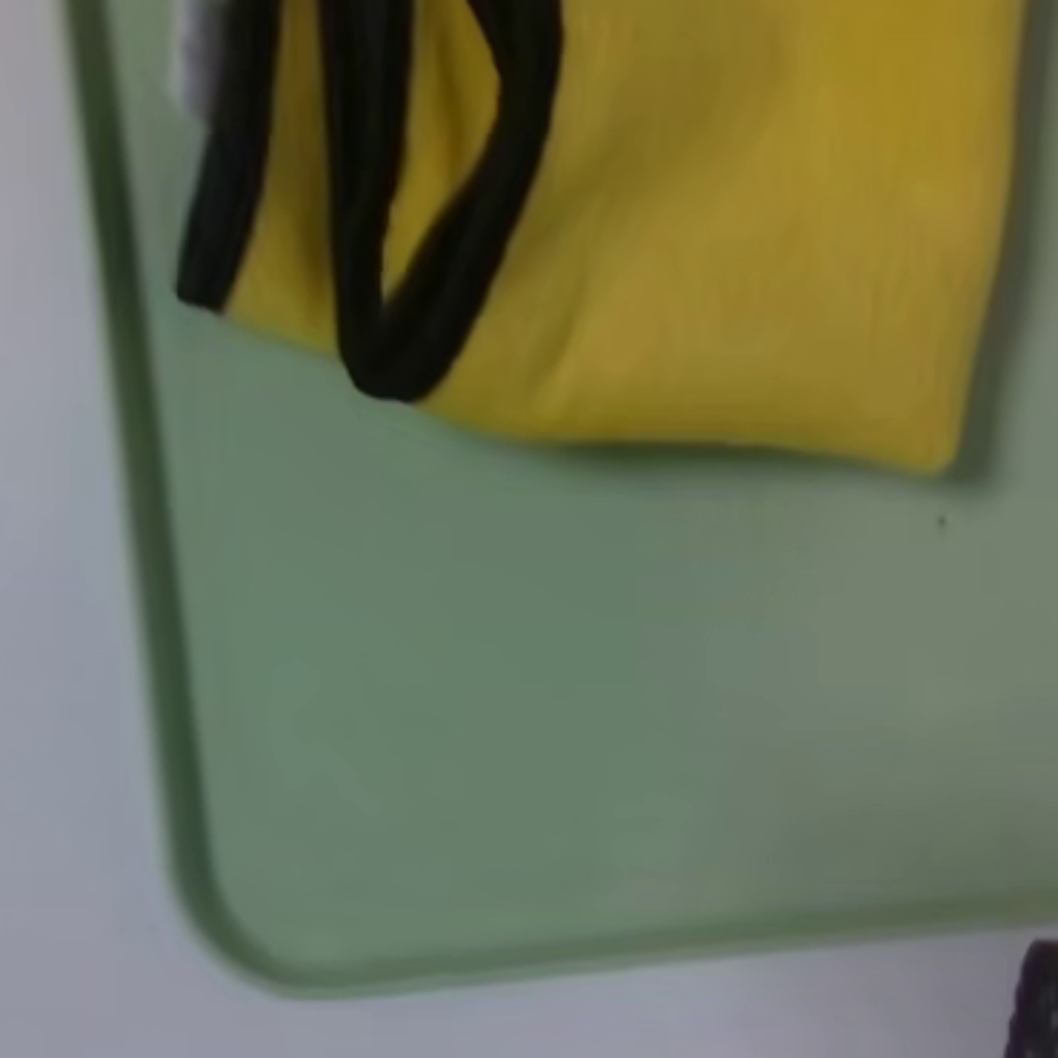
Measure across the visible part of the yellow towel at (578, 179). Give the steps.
Physical size ≈ 15.7 cm
Endpoints: (207, 149), (1002, 214)
Size in the image = √((1002 − 207)² + (214 − 149)²) = 798 px
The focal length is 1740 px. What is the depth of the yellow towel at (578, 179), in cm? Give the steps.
Depth = focal length × physical size / size in the image = 1740 × 15.7 / 798 = 34.2 cm
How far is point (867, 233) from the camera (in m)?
0.340
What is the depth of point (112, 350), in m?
0.382
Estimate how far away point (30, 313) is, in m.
0.381
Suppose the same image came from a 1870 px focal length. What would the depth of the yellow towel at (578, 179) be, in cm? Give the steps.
Depth = focal length × physical size / size in the image = 1870 × 15.7 / 798 = 36.8 cm
